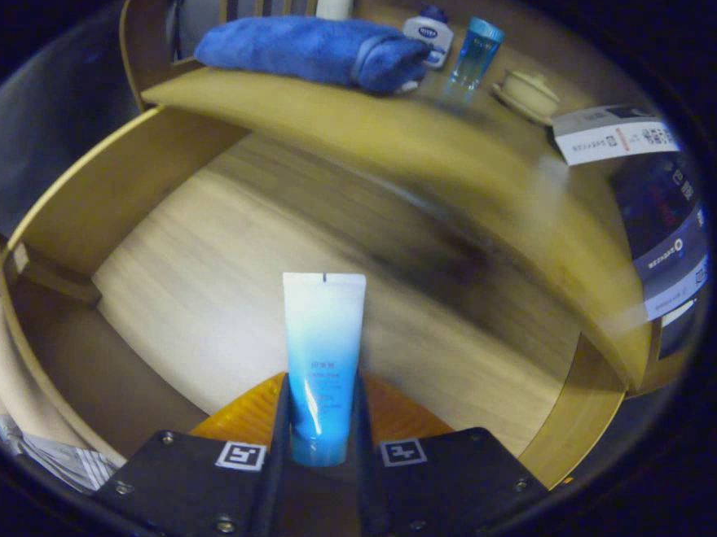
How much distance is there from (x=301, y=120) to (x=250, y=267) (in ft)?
0.420

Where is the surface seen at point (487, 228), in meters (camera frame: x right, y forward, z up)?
(0.056, 0.104, 0.020)

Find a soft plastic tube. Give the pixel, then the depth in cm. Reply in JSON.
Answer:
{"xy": [323, 355], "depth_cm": 11.8}

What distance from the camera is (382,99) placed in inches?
5.40

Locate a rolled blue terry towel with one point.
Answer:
[318, 50]

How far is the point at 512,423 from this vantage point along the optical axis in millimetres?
180

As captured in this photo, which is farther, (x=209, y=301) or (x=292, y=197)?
(x=292, y=197)

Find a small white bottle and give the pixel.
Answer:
[430, 33]

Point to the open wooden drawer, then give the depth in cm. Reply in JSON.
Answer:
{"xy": [186, 290], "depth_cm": 17.2}

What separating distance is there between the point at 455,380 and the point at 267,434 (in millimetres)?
164

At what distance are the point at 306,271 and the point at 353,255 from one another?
4.0cm

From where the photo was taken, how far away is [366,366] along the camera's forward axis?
0.181m

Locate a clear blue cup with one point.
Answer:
(475, 50)

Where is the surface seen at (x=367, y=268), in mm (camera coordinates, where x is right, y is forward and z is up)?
(7, 209, 0)

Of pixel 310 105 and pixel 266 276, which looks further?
pixel 266 276

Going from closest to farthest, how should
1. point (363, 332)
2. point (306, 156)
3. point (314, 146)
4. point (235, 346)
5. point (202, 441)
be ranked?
point (202, 441) → point (314, 146) → point (235, 346) → point (363, 332) → point (306, 156)

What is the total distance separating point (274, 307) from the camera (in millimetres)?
183

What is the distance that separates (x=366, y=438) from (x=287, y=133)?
0.489ft

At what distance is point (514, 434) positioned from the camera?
6.91 inches

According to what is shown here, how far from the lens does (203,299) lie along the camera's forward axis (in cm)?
17.3

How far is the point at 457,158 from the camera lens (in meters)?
0.122

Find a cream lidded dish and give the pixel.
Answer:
[530,95]

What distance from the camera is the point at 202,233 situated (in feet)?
0.633
